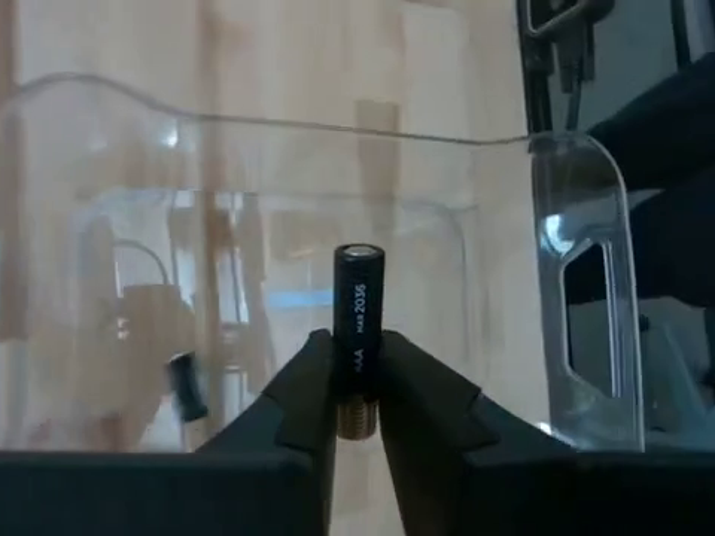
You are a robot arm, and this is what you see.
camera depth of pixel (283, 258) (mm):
275
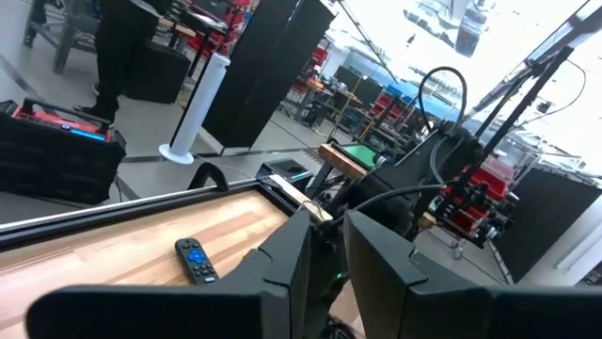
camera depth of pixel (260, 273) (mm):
62
